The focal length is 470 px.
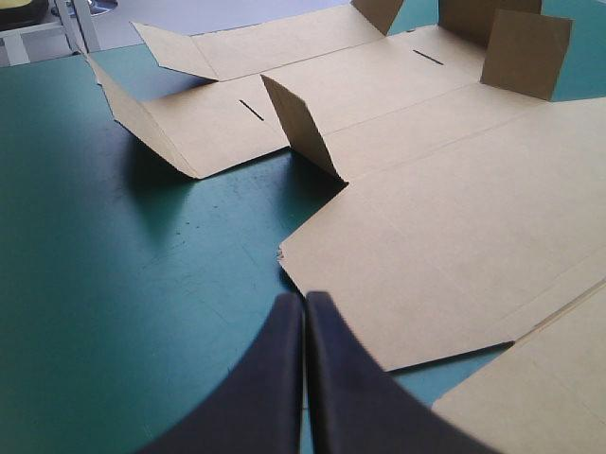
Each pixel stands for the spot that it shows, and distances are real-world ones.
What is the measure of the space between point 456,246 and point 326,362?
316 millimetres

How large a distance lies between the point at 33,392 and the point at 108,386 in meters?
0.045

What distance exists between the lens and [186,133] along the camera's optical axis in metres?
0.512

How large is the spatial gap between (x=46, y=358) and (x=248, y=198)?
0.651ft

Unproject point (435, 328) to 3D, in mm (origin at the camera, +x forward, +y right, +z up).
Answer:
(317, 92, -85)

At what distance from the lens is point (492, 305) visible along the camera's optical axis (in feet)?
1.088

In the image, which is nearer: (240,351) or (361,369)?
(361,369)

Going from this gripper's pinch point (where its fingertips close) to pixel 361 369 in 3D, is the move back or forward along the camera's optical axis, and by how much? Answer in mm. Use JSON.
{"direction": "back", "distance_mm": 39}

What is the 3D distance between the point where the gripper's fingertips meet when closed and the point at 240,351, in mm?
202

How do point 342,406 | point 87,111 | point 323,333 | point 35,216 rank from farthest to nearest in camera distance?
1. point 87,111
2. point 35,216
3. point 323,333
4. point 342,406

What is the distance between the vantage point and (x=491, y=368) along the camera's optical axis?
29.5 centimetres

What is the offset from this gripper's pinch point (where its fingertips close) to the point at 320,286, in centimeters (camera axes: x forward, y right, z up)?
(22.6, 1.4, -3.0)

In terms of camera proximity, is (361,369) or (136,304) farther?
(136,304)

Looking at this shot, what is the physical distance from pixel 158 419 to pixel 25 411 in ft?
0.265

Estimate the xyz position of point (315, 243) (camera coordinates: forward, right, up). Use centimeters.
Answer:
(38.0, 1.3, -3.3)

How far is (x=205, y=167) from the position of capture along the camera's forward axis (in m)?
0.464

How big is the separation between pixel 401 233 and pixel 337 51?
37.5cm

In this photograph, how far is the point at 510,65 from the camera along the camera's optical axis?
56.3 centimetres

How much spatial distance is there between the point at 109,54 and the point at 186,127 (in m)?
0.250

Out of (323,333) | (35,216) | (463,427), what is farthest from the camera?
(35,216)

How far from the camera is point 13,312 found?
1.100ft

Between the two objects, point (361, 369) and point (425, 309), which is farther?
point (425, 309)

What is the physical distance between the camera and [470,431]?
0.267m

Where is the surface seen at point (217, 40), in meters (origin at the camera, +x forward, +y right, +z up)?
(0.705, -0.123, 0.245)

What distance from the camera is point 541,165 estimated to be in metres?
0.455

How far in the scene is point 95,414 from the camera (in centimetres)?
27.8

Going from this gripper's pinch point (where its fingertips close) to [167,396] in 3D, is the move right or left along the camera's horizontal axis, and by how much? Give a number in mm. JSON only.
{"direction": "left", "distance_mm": 81}
